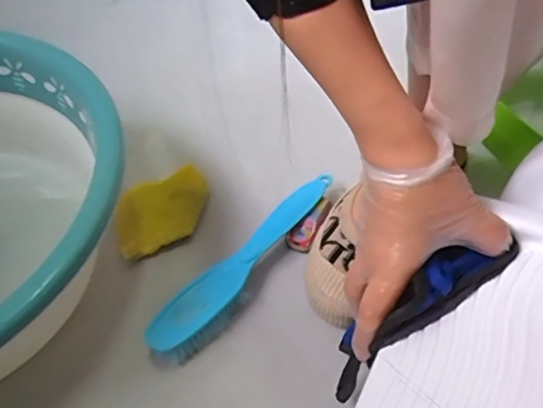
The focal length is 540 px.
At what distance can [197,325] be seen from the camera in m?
0.443

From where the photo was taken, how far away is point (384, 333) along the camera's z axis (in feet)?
1.137

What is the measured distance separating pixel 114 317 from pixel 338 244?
21.1cm

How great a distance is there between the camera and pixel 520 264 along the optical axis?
1.105 feet

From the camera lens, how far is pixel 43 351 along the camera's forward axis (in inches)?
18.02

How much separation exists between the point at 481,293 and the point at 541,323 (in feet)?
0.144

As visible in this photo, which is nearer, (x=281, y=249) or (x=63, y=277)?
(x=63, y=277)

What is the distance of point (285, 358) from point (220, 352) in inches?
2.23

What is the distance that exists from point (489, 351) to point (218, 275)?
0.802ft

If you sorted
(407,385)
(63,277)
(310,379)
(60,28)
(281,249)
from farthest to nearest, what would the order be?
(60,28) > (281,249) > (310,379) > (63,277) > (407,385)

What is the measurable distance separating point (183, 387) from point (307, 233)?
178 mm

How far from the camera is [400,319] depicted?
338 mm

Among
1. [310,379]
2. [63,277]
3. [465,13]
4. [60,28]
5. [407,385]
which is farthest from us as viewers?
[60,28]

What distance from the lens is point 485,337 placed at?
31.4 centimetres

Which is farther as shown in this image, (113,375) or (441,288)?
(113,375)

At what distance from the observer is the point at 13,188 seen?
663mm

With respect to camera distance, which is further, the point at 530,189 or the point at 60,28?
the point at 60,28

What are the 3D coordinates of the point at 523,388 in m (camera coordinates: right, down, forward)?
(0.133, 0.097, 0.277)

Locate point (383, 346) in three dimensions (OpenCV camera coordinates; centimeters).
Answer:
(7.3, 9.3, 34.8)

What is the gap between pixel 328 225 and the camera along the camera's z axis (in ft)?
1.653

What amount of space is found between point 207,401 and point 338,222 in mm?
193

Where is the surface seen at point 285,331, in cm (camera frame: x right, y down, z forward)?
(1.2, 11.3, 47.5)

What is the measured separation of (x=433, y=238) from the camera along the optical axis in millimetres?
320
